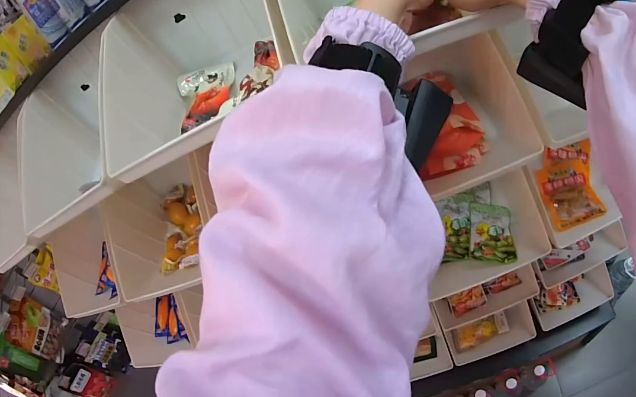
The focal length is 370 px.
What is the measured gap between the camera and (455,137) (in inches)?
17.72

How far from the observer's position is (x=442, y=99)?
22.9 centimetres

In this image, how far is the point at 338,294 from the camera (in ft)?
0.444

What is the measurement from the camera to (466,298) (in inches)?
28.28

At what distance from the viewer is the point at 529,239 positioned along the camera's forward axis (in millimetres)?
519

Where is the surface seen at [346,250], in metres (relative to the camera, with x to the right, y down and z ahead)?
(0.010, 0.019, 0.133)

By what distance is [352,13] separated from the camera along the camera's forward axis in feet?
0.658

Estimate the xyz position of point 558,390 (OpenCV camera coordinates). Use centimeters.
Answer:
(84.1, 74.8, 99.4)

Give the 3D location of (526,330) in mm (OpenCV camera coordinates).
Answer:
(519, 356, 782)

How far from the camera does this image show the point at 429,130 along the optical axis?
22.8 cm

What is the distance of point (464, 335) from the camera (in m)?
0.860

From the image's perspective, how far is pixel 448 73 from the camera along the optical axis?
558 mm
